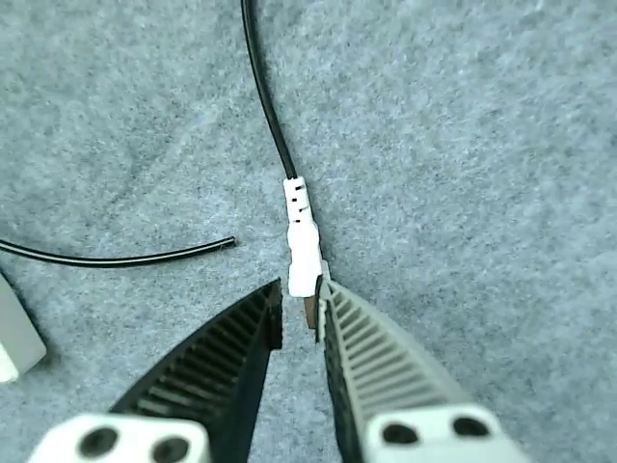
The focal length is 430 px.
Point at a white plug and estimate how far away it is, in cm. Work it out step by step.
Pixel: (307, 265)
Edge pixels: (287, 238), (319, 236)
Size in pixels = sqrt((319 - 287)**2 + (238 - 236)**2) = 32 px
Actual size ~ 1.1 cm
Distance = focal length * actual size / size in pixels = 430 * 1.1 / 32 = 14.8 cm
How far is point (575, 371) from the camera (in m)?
0.178
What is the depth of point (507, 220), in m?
0.154
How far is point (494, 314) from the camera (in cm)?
16.9
